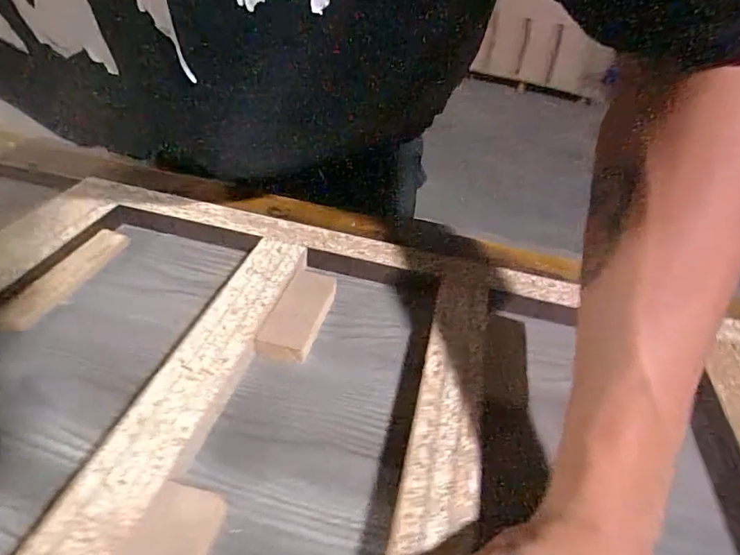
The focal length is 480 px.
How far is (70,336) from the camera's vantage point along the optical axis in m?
0.320

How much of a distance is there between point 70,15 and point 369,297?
244mm

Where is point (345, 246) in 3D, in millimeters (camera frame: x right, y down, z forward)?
(-20, -25, 398)

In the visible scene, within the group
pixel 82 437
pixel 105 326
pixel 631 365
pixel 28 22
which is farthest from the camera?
pixel 105 326

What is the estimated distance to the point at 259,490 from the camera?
0.255 meters

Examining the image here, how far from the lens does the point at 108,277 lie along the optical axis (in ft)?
1.217

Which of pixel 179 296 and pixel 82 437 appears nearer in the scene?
pixel 82 437

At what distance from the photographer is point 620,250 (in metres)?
0.224

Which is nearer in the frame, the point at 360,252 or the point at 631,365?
the point at 631,365

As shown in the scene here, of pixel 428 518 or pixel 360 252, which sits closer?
pixel 428 518

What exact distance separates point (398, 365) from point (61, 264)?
0.256m

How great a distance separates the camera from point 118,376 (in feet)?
0.988

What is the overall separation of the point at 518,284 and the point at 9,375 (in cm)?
34.7

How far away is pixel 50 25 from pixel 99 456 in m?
0.203

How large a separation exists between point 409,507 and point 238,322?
0.158m

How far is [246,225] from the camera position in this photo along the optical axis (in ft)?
1.350

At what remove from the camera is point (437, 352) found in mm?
315

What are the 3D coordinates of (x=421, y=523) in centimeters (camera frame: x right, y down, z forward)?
(2.4, 11.6, 22.8)

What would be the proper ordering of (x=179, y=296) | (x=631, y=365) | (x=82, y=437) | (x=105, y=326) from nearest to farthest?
(x=631, y=365)
(x=82, y=437)
(x=105, y=326)
(x=179, y=296)

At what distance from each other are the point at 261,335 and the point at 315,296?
0.202 feet

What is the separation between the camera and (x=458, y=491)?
0.241 metres

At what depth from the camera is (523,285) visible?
384mm

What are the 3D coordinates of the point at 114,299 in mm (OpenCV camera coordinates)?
(-184, 16, 355)
